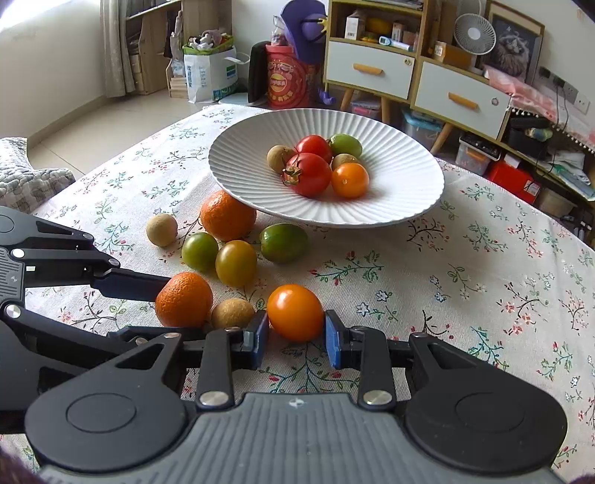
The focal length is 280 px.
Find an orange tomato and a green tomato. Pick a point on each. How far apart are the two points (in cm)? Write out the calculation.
Orange tomato: pixel (296, 315), depth ≈ 13.0 cm
Green tomato: pixel (283, 242), depth ≈ 18.5 cm
Gap in the image plane ≈ 3.7 cm
Depth gap = 18.5 − 13.0 = 5.5 cm
Distance = √(gap in the image plane² + depth gap²) = √(3.7² + 5.5²) = 6.6 cm
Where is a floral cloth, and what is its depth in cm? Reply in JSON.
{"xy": [484, 273], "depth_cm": 19.7}
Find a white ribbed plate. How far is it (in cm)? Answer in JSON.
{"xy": [405, 175], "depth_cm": 23.4}
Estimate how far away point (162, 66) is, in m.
1.575
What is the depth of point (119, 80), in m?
1.456
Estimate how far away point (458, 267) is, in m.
0.200
